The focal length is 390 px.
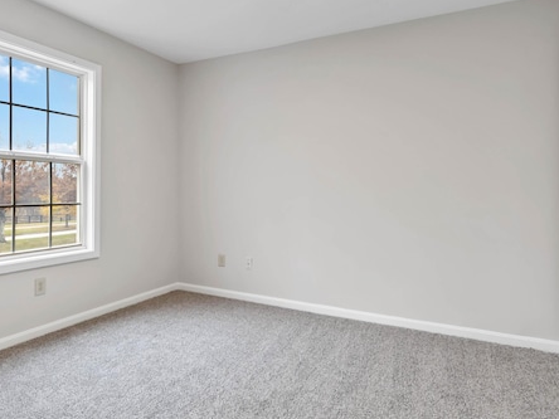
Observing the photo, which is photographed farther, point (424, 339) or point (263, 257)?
point (263, 257)

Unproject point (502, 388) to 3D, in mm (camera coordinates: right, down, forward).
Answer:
(1228, 990, 2215)

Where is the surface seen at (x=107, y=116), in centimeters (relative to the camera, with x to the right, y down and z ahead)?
(-151, -81, 333)

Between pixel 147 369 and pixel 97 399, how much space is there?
1.28ft

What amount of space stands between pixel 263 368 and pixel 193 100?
9.32ft

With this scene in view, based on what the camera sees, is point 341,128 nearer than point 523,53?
No

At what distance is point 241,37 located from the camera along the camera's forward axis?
342 cm

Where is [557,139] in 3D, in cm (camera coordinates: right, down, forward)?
(185, -47, 272)

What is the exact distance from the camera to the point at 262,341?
2.83 m

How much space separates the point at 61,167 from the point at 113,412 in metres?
2.03

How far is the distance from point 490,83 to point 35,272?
3.58 meters

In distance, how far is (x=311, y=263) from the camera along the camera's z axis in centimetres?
354

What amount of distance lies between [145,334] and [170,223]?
56.6 inches

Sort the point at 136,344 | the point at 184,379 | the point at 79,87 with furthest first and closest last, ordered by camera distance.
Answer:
1. the point at 79,87
2. the point at 136,344
3. the point at 184,379

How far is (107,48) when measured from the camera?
10.9 ft

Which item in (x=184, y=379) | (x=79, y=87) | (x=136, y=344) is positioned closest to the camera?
(x=184, y=379)

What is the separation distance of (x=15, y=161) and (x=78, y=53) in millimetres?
1015

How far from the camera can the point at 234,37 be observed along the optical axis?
342 centimetres

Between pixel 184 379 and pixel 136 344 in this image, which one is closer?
pixel 184 379

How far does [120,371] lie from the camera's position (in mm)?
2290

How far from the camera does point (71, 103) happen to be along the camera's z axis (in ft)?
10.3

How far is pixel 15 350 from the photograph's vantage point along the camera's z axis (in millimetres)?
2529

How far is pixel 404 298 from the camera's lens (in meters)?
3.18
